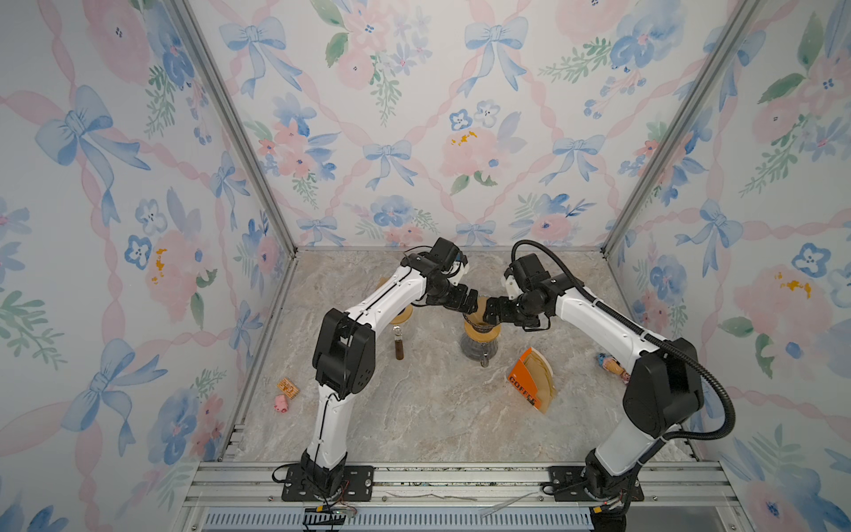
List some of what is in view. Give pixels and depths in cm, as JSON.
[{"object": "orange coffee filter pack", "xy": [533, 377], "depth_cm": 86.5}, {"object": "aluminium base rail", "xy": [489, 490], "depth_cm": 75.2}]
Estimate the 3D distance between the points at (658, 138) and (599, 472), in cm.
91.4
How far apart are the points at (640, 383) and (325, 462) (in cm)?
56.2
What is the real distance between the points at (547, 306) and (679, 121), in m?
0.696
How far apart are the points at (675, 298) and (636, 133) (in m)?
0.486
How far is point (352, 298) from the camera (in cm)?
109.8
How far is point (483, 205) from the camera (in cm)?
114.0
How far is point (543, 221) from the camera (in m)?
1.203
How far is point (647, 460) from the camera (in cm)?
58.6
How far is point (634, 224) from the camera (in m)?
1.147
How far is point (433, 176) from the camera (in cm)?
106.4
